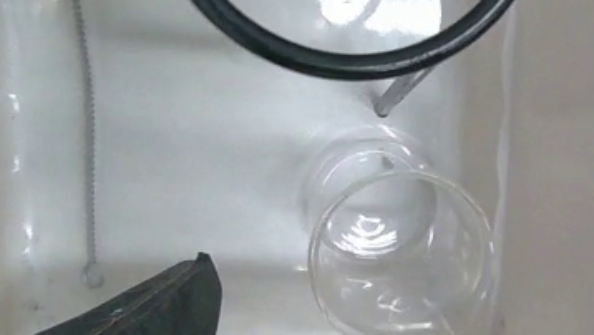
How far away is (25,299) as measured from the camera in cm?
28.3

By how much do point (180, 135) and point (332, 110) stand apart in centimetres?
5.6

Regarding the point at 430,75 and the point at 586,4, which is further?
the point at 430,75

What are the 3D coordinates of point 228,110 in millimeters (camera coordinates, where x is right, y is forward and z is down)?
(-24, 274, -21)

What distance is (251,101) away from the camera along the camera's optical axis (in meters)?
0.27

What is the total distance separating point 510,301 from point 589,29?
102mm

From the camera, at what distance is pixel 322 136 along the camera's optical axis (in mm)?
277

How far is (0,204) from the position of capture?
0.27 meters

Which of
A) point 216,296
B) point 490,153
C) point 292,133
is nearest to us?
point 216,296

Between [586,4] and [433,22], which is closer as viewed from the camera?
[586,4]

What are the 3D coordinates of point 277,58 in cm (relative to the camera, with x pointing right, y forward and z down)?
(-0.3, 14.8, -2.2)

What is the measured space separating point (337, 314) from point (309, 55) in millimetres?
163

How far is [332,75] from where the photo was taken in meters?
0.15

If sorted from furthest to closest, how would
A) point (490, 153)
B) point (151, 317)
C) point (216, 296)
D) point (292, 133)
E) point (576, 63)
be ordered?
point (292, 133), point (490, 153), point (576, 63), point (216, 296), point (151, 317)

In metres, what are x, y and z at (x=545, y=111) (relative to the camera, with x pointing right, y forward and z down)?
(0.074, 0.206, -0.017)

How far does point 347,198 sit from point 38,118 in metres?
0.11

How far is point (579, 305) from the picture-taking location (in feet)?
0.60

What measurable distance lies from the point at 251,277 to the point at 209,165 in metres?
0.05

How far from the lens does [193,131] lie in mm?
275

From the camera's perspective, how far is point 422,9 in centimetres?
26.7

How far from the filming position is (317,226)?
28.1 centimetres

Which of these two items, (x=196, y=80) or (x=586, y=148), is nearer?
(x=586, y=148)
